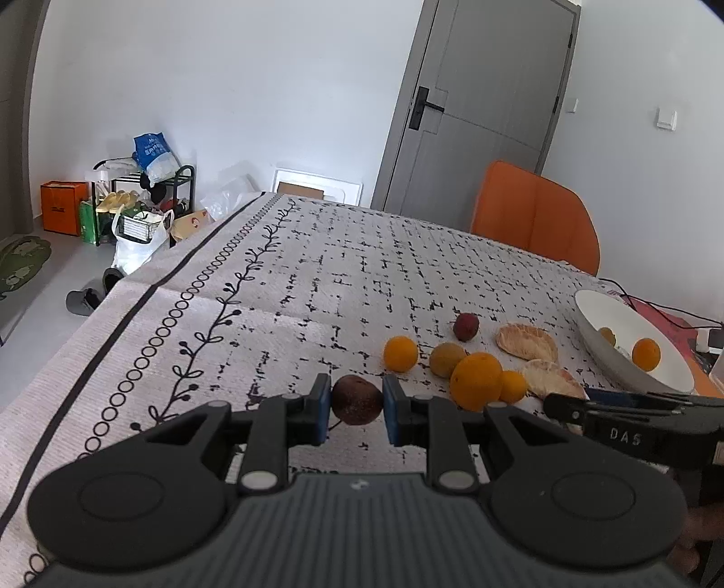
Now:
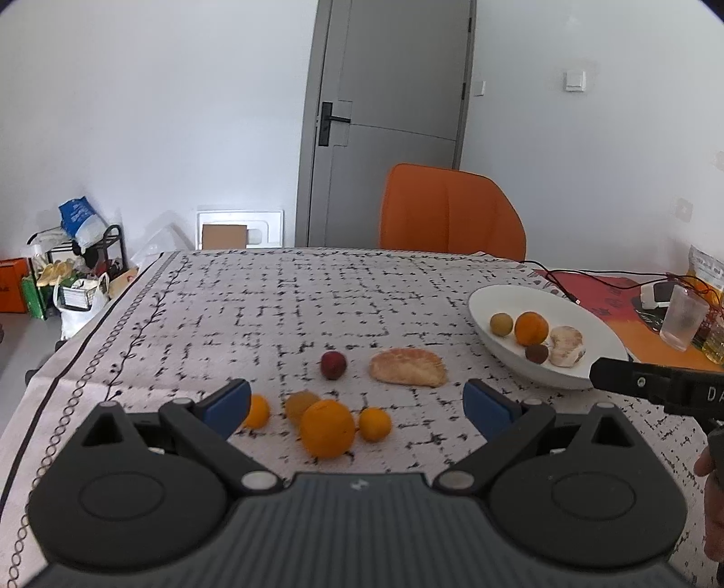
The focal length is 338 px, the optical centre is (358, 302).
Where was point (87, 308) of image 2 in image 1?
[146, 240]
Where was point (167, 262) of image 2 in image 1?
[273, 201]
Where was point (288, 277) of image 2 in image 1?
[402, 239]
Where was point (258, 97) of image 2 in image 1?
[356, 68]
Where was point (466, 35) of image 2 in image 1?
[565, 50]
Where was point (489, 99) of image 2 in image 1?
[580, 117]
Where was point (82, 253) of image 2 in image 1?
[149, 187]
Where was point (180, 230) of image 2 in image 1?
[255, 183]
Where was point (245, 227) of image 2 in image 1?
[321, 192]
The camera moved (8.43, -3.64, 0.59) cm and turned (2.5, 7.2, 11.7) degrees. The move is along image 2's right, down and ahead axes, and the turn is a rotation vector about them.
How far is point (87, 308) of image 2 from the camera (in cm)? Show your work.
In image 1: (146, 240)
Lens distortion: too large to triangulate
Depth by eye ≈ 121.7 cm
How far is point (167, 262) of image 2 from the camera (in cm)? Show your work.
In image 1: (273, 201)
Lens distortion: too large to triangulate
Depth by eye ≈ 47.6 cm
